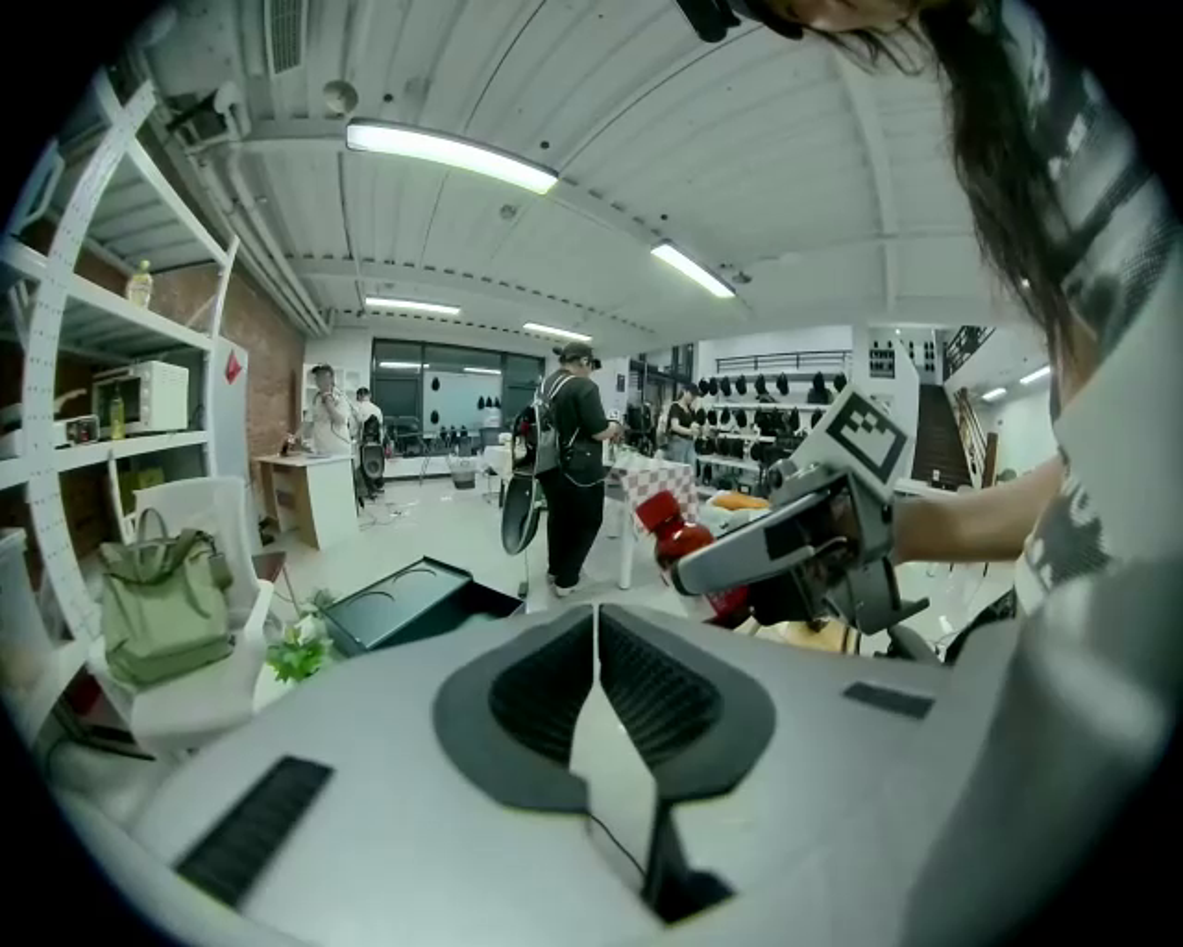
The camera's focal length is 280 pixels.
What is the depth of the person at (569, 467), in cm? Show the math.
Real size ≈ 36.6 cm
Edges: (536, 466), (604, 470)
Size in the image = √((604 - 536)² + (470 - 466)²) = 68 px
Depth = focal length × real size / size in the image = 280 × 36.6 / 68 = 150.7 cm
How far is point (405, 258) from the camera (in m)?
2.261
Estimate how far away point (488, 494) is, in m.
3.728
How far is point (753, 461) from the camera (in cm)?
332.4
